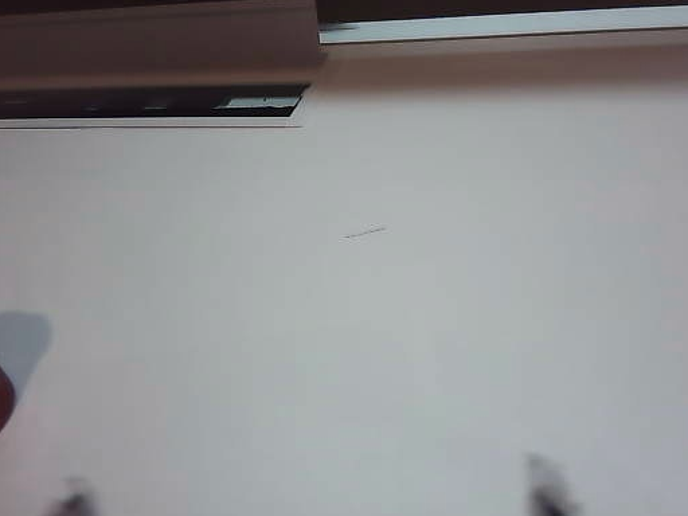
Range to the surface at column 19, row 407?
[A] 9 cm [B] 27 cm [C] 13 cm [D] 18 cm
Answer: B
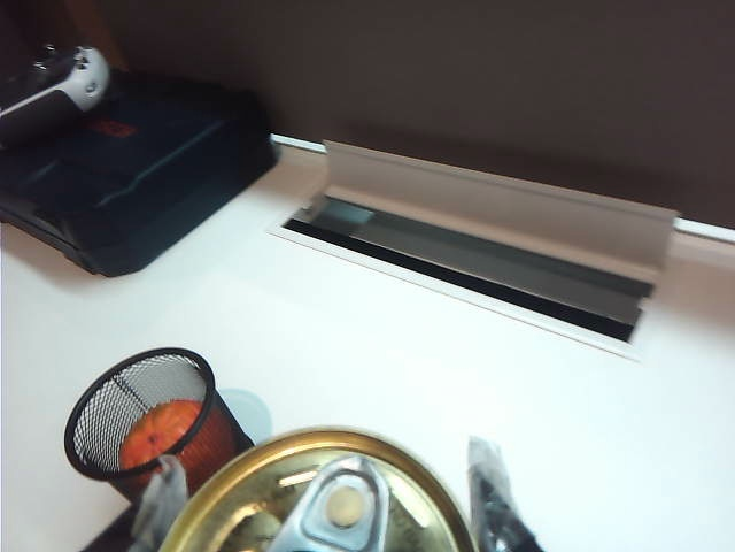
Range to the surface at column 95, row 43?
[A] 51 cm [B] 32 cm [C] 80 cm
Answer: C
